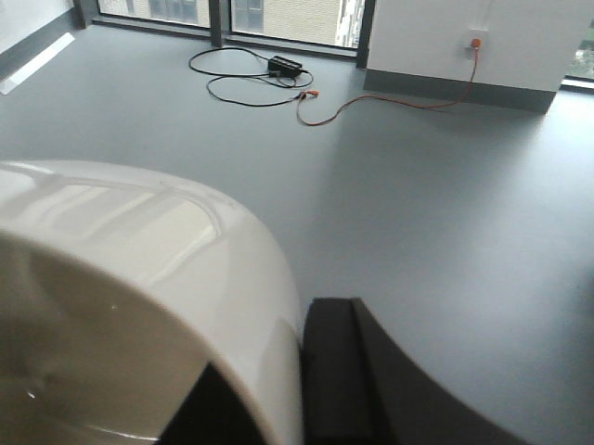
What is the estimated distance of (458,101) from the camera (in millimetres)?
2168

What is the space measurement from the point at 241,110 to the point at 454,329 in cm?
130.0

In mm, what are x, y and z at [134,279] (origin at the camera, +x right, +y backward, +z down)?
(-34, -98, 15)

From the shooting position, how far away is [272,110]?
6.817ft

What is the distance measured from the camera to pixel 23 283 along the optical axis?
16.6 centimetres

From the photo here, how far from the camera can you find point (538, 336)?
1.274 m

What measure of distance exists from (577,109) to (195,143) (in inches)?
68.62

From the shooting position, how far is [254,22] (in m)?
2.509

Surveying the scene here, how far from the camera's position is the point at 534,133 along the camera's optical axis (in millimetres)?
1993

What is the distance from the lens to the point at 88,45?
2.483 metres

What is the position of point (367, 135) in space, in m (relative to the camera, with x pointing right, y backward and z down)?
(0.298, -1.952, -0.311)

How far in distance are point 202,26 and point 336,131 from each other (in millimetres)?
1183

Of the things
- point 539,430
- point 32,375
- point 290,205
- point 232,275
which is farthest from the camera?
point 290,205

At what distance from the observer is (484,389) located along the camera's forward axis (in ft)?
3.802

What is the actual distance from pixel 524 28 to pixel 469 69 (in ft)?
0.859

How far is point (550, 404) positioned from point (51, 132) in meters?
1.969

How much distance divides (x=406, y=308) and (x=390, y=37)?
1.284 meters

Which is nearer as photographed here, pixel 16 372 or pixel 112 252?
pixel 112 252

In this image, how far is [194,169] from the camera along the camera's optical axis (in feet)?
5.775

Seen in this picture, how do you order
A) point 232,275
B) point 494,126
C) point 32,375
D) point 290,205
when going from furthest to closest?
point 494,126 → point 290,205 → point 32,375 → point 232,275

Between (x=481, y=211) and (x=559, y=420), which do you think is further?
(x=481, y=211)

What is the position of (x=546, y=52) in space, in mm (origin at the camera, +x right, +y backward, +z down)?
(1047, -1952, -660)

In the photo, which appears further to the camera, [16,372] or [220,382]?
[16,372]
